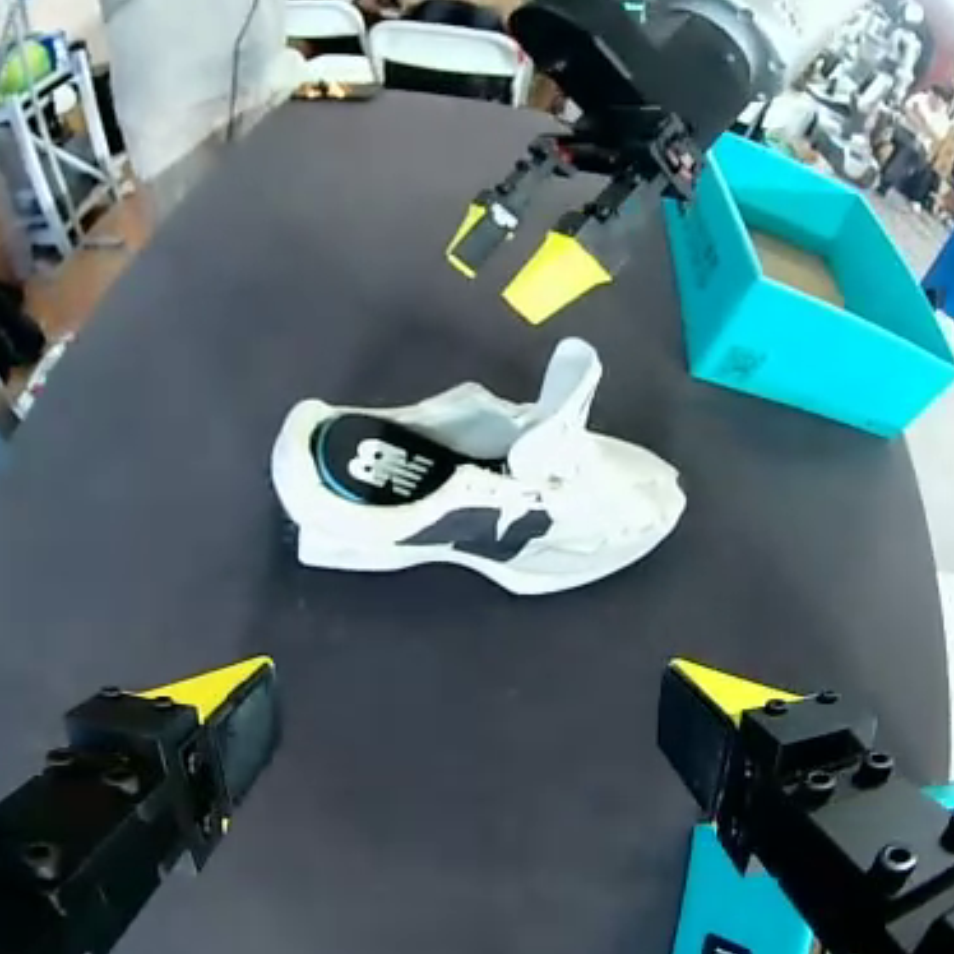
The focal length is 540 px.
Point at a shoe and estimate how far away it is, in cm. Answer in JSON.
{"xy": [488, 488], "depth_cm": 30.3}
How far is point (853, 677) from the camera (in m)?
0.37
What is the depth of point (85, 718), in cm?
6.1
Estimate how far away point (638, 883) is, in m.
0.28
